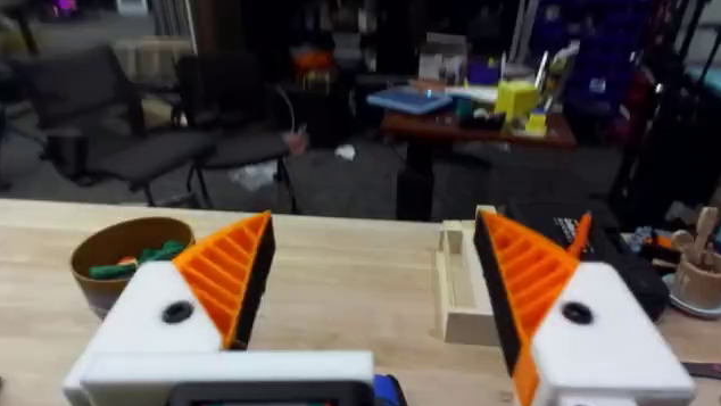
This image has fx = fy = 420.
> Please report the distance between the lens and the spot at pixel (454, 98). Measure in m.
1.68 m.
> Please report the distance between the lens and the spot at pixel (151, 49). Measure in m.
3.48 m.
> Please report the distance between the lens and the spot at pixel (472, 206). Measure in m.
2.49 m.
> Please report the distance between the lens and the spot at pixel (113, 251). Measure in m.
0.57 m.
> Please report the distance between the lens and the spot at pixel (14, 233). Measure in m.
0.72 m.
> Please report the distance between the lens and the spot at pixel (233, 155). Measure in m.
2.10 m.
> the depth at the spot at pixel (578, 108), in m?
3.55 m.
